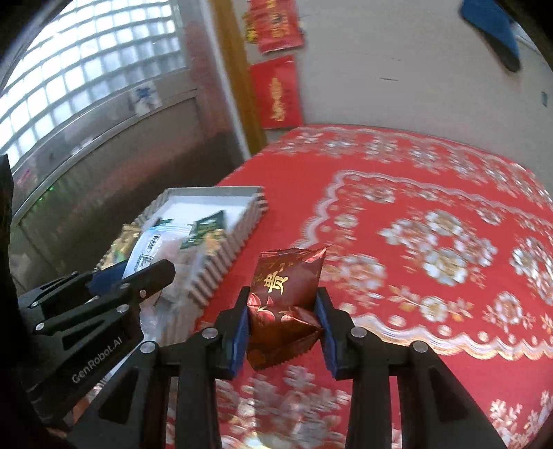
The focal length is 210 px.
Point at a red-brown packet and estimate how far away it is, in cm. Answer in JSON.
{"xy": [285, 328], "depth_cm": 9.4}
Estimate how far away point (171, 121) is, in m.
0.468
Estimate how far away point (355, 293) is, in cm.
19.4
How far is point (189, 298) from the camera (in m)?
0.186
